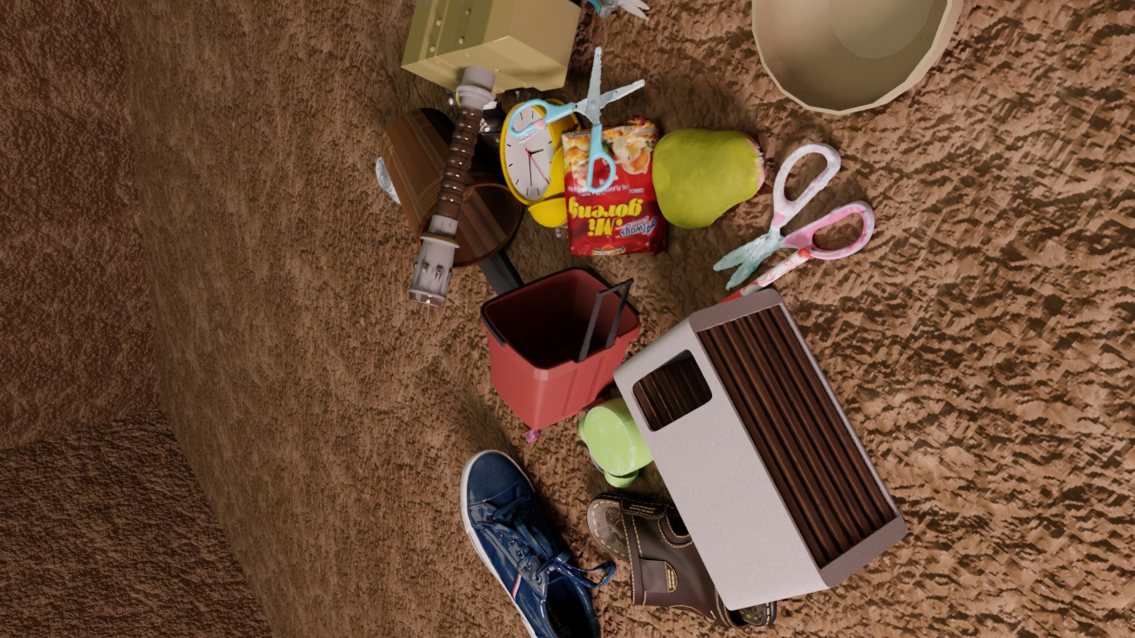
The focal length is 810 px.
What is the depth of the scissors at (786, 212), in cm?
68.6
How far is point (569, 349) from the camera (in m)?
0.774
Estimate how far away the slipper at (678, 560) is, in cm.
85.2
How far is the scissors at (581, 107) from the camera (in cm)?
75.5
